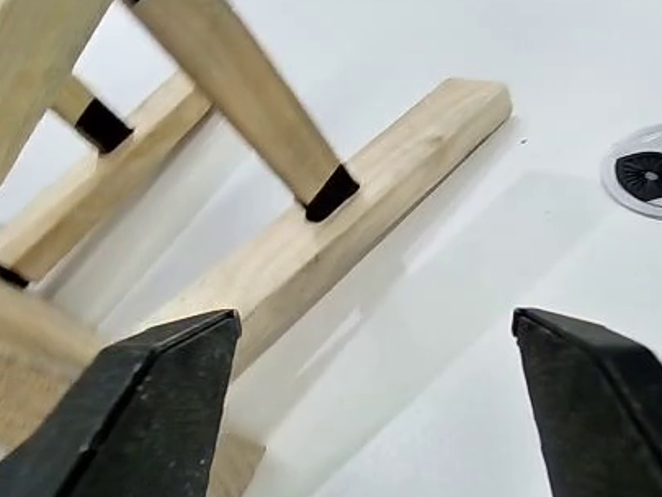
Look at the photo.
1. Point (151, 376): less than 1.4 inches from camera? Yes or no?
no
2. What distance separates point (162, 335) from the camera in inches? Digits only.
3.2
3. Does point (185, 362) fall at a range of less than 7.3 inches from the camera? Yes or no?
yes
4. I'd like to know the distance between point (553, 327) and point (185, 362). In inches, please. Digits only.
2.4
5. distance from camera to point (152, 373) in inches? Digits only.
2.7
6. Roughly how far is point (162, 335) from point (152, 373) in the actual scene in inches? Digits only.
0.5
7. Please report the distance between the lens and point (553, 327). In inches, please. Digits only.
3.2
